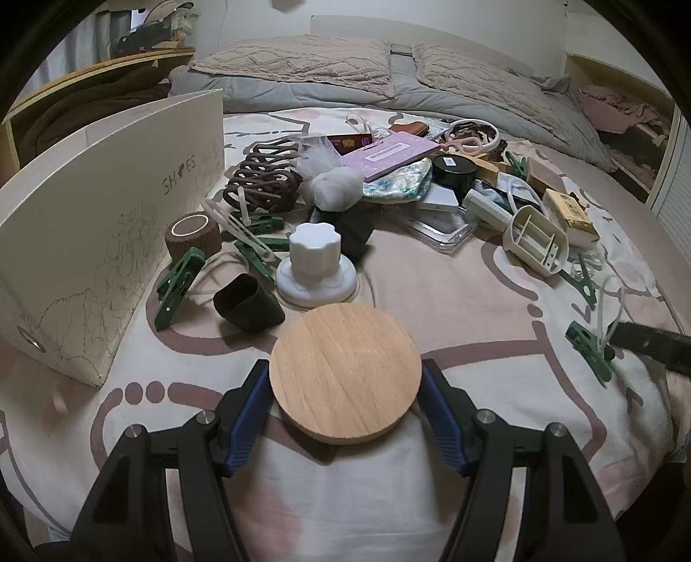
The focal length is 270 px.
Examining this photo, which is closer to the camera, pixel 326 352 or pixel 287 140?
pixel 326 352

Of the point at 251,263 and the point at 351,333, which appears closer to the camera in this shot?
the point at 351,333

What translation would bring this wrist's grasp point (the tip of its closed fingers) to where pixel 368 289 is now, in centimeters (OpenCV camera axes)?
(1.6, -3.9, 3.4)

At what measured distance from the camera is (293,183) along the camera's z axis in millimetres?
201

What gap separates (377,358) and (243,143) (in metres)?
0.43

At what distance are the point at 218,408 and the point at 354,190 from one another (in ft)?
0.51

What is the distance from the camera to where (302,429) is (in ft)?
0.32

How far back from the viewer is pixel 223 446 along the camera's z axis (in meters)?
0.07

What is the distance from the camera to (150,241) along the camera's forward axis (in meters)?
0.16

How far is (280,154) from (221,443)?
243 millimetres

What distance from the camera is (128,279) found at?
14.0 cm

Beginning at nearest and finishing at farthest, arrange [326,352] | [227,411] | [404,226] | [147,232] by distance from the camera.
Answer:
1. [227,411]
2. [326,352]
3. [147,232]
4. [404,226]

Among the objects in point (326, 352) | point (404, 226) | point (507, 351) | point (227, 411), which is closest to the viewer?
point (227, 411)

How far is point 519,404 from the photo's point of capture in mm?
109

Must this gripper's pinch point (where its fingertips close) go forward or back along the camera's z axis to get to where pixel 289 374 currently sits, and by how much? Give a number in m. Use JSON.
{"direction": "back", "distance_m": 0.024}

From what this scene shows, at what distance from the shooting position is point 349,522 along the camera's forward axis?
7.9cm

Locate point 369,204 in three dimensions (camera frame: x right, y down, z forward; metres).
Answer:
(0.022, -0.077, 0.213)

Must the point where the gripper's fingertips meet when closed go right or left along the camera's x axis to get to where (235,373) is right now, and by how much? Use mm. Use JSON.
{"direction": "left", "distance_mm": 54}

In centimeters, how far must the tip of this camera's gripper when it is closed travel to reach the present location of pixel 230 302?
6.8

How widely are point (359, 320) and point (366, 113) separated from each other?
0.51 m

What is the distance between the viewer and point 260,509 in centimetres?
8.1

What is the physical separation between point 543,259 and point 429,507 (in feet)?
0.69

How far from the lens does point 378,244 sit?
0.20 meters

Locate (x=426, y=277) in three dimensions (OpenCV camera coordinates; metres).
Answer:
(0.056, -0.014, 0.174)

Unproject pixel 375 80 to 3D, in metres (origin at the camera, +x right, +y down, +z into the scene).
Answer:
(0.105, -0.700, 0.645)

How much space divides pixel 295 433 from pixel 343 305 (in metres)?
0.07

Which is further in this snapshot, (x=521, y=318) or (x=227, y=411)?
(x=521, y=318)
